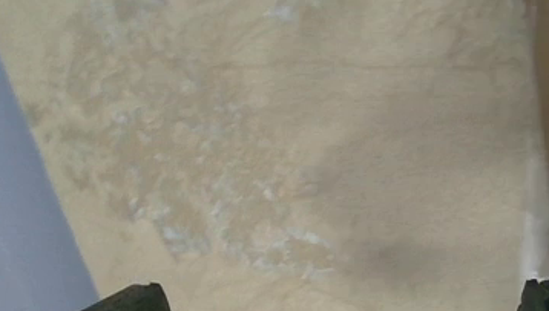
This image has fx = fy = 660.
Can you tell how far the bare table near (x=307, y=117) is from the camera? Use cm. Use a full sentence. The bare table near (x=307, y=117) appears at a camera distance of 18.5 cm.
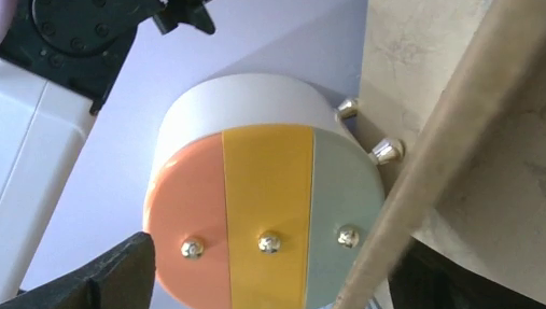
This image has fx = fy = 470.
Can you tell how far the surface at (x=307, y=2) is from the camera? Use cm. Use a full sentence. The surface at (x=307, y=2) appears at a camera distance of 53.7 cm.
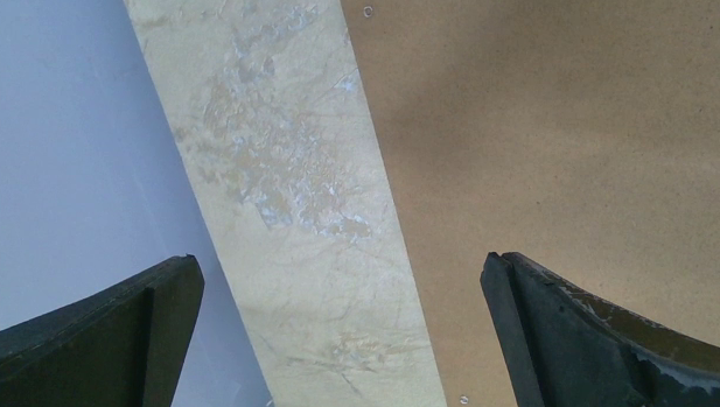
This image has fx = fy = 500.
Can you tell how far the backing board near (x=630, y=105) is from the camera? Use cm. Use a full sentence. The backing board near (x=630, y=105) appears at a camera distance of 16.7 cm.
